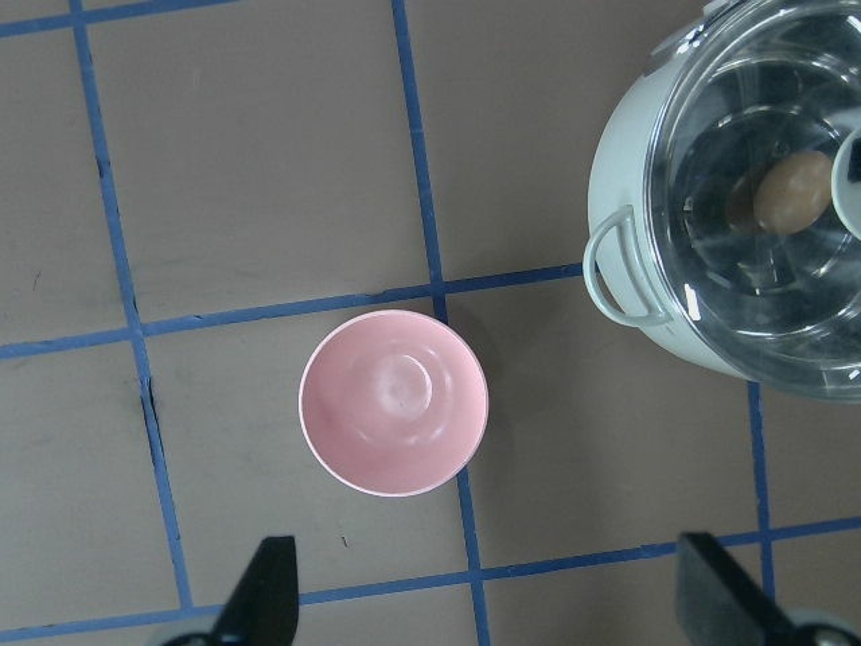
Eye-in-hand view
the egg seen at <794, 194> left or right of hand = Right
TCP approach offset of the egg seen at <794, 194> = 258mm
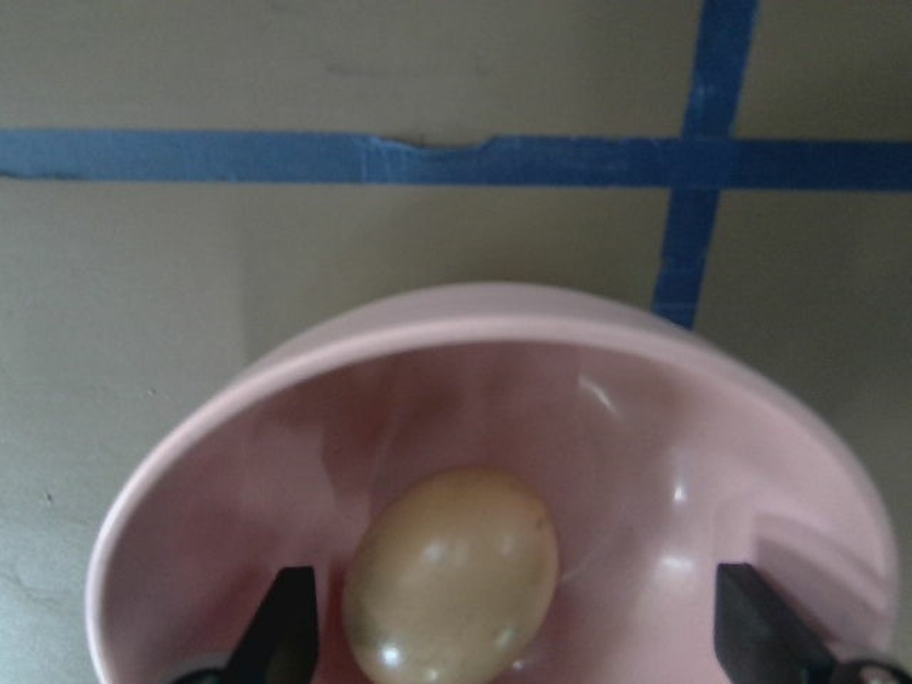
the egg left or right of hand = Left
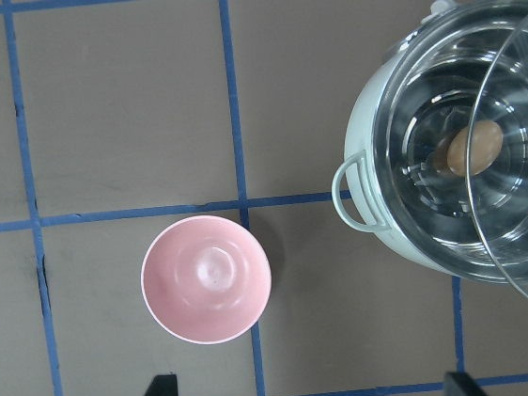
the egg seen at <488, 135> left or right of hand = Right
